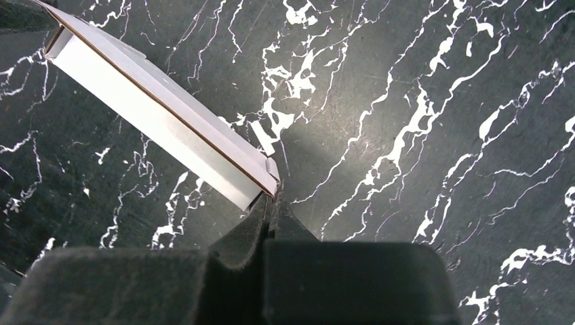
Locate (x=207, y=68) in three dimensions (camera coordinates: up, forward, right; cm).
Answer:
(7.8, 23.5, -6.5)

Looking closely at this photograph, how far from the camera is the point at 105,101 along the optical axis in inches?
5.66

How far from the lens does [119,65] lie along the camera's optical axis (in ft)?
0.456

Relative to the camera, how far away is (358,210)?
25.2 centimetres

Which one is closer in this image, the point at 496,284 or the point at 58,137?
the point at 58,137

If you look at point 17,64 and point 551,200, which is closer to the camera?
point 17,64

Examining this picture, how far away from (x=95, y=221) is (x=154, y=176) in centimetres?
6.7

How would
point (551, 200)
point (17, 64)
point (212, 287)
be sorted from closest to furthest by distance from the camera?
point (212, 287), point (17, 64), point (551, 200)

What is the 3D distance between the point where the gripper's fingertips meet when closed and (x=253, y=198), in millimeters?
13

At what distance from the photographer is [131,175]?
245mm

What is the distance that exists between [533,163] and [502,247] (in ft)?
0.256

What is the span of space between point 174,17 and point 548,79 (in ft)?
1.011

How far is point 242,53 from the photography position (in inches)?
9.20

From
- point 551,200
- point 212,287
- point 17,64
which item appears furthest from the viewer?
point 551,200

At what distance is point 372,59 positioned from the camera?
0.236 meters

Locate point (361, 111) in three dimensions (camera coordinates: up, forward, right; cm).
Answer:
(4.4, 24.1, 6.0)

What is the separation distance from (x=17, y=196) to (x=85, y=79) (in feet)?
0.596

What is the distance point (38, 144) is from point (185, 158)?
0.176m

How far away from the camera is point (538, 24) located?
0.234 meters

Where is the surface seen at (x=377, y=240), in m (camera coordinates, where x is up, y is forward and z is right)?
(-0.065, 0.256, 0.078)

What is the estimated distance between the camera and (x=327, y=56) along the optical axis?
235 millimetres

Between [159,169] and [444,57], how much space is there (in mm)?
252

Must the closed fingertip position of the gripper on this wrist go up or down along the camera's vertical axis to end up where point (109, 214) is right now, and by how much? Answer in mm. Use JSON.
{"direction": "down", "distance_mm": 25}

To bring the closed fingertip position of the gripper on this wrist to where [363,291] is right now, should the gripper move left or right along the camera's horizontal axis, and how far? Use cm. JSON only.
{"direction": "right", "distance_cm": 1.6}

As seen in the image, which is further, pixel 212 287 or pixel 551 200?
pixel 551 200

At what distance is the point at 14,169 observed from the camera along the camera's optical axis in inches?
9.55

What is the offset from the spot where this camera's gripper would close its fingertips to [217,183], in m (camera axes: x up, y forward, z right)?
(0.008, 0.008, -0.030)
